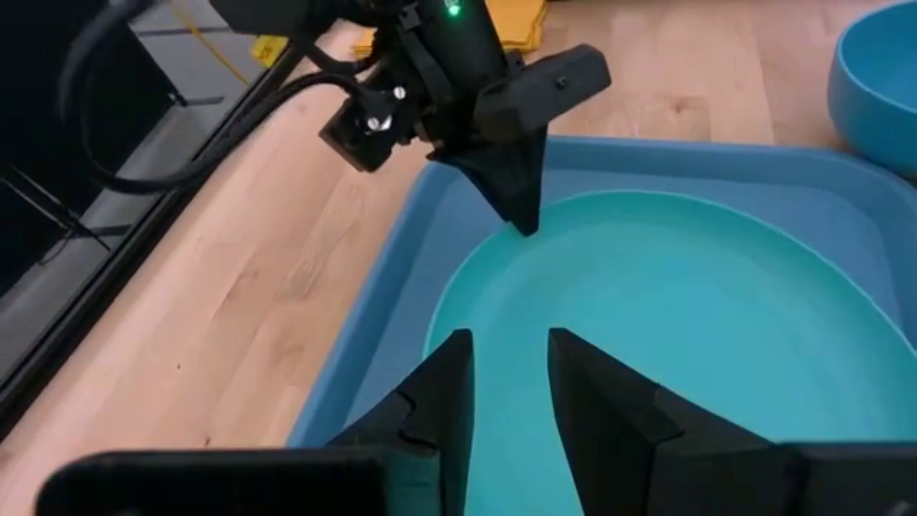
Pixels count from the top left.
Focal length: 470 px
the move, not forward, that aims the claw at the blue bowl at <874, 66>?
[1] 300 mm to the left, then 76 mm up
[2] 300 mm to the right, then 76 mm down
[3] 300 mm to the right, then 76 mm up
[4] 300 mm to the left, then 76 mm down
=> 3
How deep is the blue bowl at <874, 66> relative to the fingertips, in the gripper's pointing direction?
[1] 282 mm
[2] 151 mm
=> 1
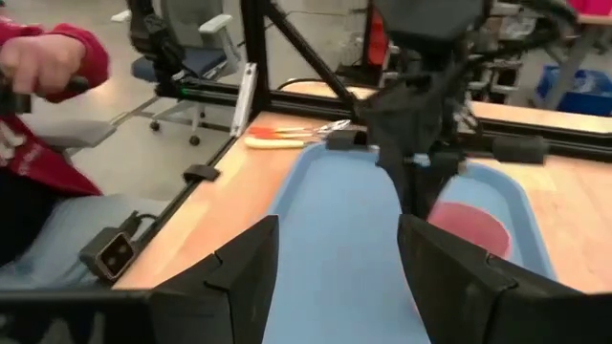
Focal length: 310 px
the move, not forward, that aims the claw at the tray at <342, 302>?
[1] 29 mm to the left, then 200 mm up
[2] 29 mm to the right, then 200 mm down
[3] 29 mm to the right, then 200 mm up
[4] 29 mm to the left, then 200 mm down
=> 2
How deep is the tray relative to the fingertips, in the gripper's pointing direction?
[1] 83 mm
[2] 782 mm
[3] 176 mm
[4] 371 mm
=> 3
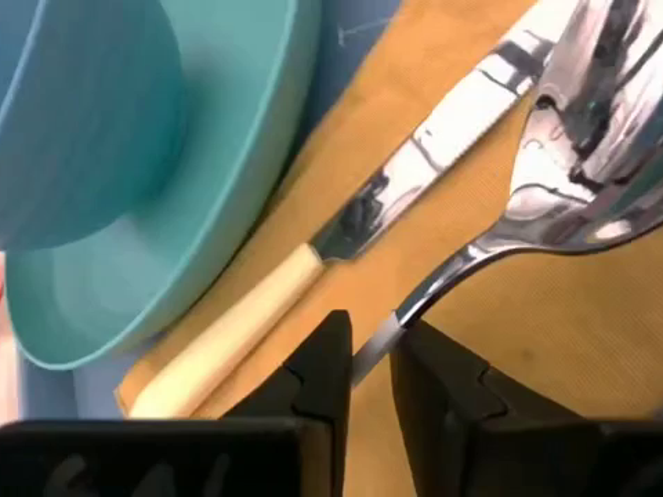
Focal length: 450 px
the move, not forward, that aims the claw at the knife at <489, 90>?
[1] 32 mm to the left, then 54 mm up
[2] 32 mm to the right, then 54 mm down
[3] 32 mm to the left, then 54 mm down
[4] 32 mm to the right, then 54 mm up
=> 4
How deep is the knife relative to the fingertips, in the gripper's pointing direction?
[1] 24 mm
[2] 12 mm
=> 1
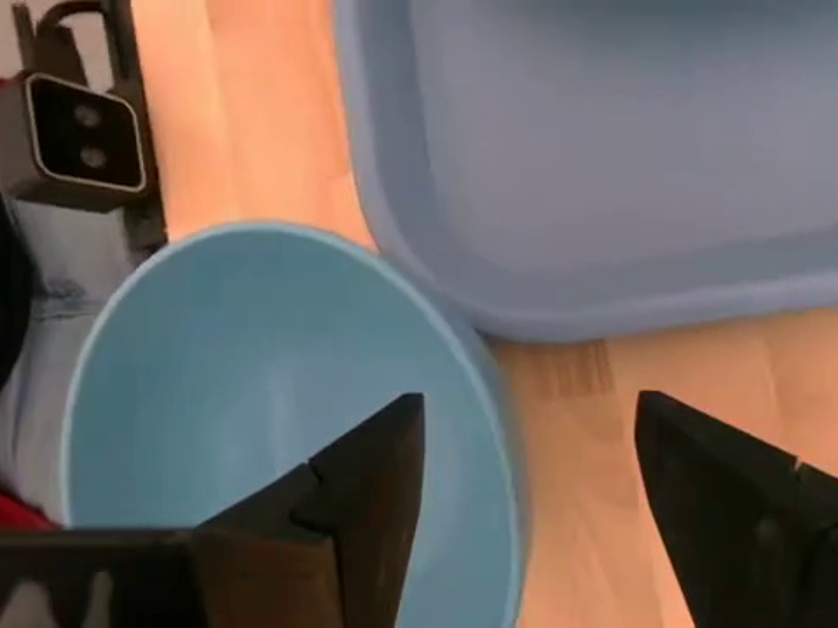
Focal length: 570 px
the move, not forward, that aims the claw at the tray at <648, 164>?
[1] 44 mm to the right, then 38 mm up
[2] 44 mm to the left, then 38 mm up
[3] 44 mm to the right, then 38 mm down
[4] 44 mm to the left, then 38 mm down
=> 1
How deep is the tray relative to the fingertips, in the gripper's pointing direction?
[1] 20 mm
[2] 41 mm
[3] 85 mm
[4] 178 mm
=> 3
